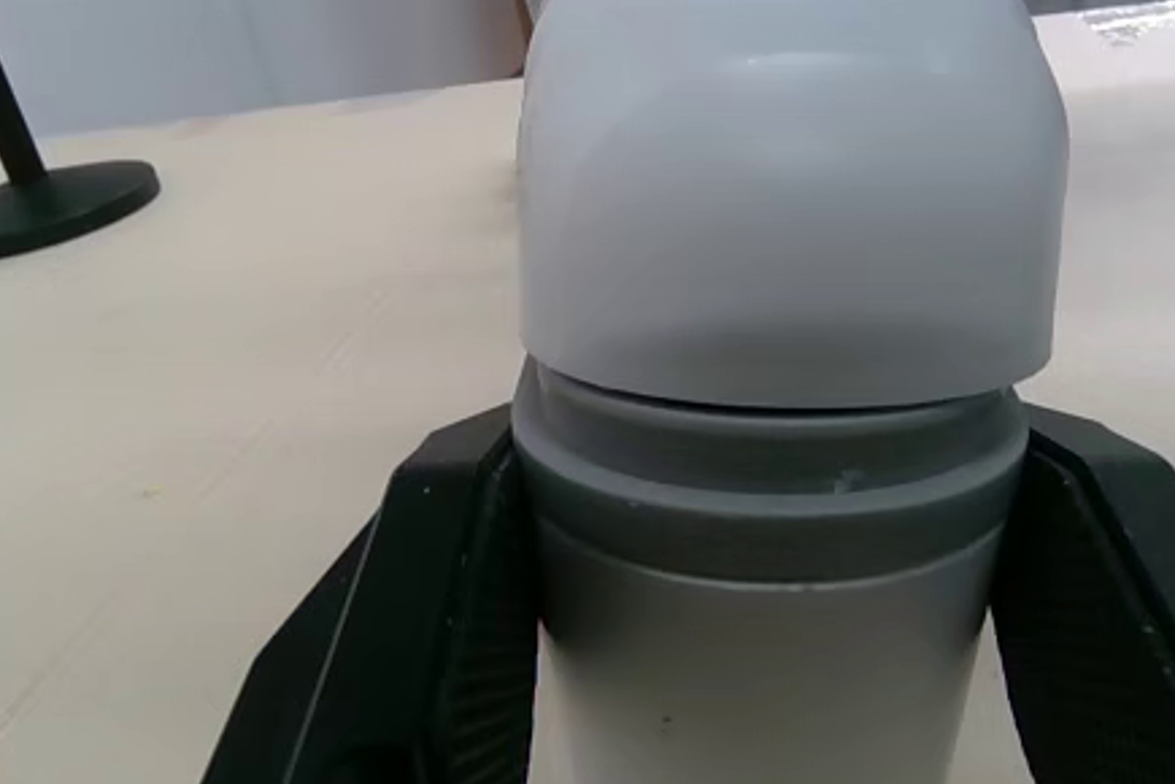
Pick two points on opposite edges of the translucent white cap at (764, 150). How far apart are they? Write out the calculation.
Actual size ≈ 3.9 cm
Opposite edges: (519, 150), (1065, 150)
Size in the image = 1065 − 519 = 546 px
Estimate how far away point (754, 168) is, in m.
0.068
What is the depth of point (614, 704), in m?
0.087
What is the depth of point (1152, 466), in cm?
7.7
